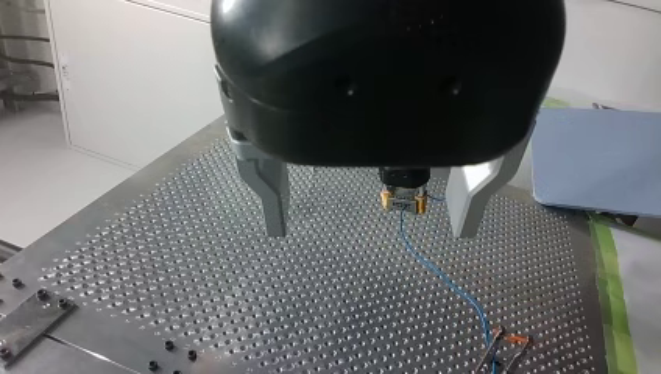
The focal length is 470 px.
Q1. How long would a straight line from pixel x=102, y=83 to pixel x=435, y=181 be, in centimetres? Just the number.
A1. 144.3

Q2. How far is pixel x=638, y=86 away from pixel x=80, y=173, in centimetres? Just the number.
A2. 202.5

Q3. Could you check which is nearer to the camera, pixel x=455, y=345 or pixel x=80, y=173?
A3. pixel x=455, y=345

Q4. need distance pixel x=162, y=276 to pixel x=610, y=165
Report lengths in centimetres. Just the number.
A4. 96.8

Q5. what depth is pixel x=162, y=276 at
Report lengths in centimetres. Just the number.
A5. 63.7

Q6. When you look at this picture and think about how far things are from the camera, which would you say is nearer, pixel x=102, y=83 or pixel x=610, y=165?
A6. pixel x=610, y=165

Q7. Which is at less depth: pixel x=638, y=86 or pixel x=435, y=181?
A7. pixel x=435, y=181

